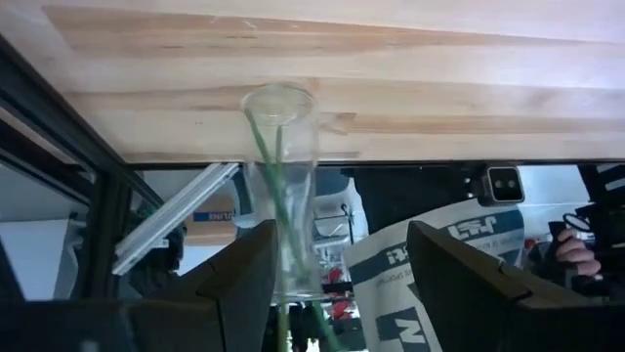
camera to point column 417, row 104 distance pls about 28.4 cm
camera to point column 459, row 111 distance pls about 30.5 cm
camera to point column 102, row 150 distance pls about 27.4 cm
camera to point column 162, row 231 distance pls about 30.7 cm
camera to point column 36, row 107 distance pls about 20.5 cm
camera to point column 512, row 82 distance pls about 26.8 cm
